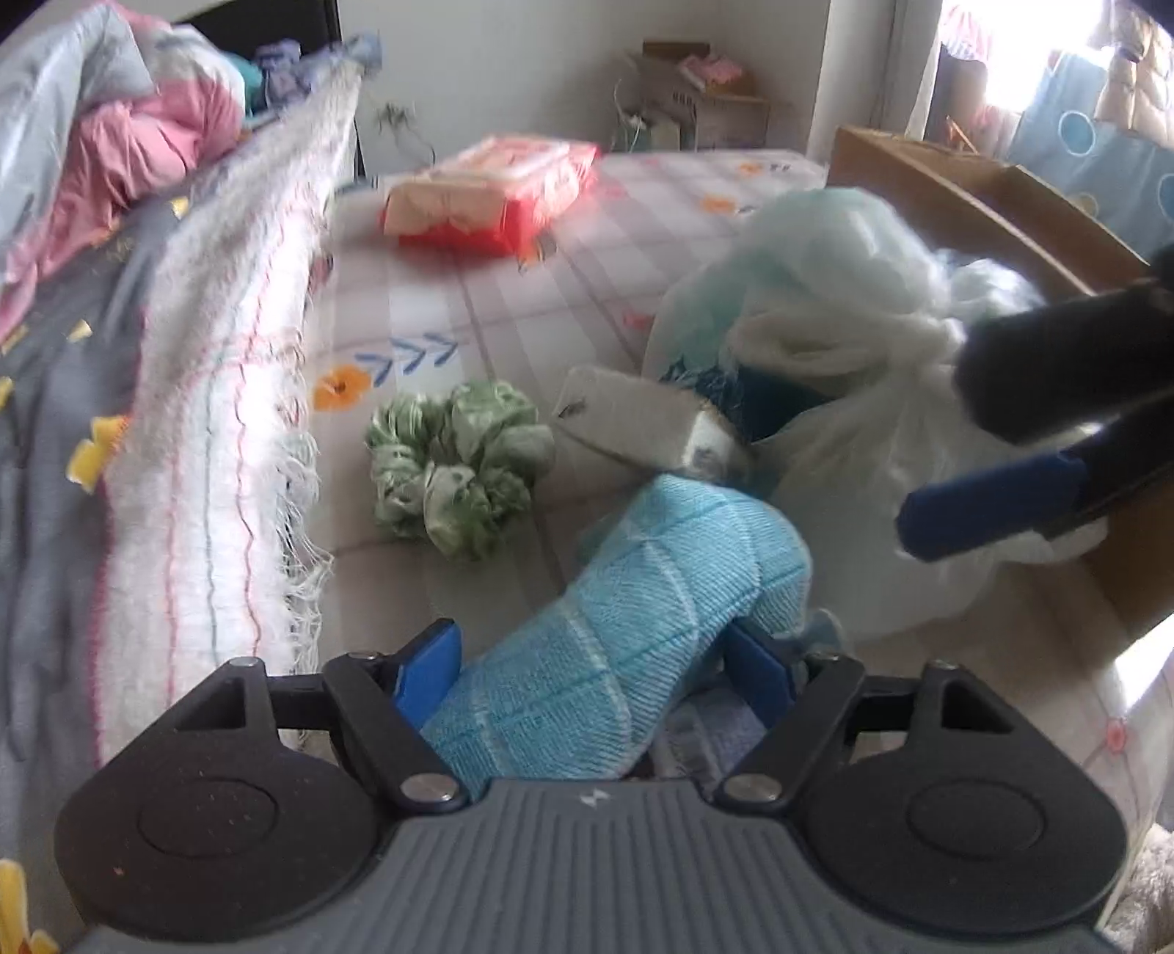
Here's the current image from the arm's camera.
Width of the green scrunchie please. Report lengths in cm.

8 centimetres.

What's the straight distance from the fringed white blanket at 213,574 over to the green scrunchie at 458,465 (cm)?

10 centimetres.

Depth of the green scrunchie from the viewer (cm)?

21 centimetres.

